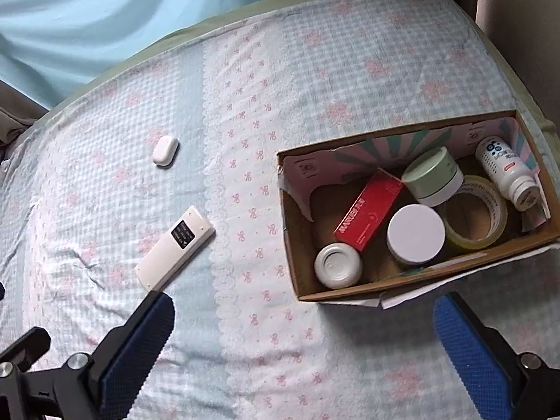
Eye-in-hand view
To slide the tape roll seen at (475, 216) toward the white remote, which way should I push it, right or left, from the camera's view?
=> left
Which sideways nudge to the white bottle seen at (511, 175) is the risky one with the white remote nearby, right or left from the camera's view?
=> left
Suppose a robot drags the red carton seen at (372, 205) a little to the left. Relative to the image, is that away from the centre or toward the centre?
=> toward the centre
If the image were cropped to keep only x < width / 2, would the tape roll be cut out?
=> yes
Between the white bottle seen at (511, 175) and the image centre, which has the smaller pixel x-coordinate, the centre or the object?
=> the centre
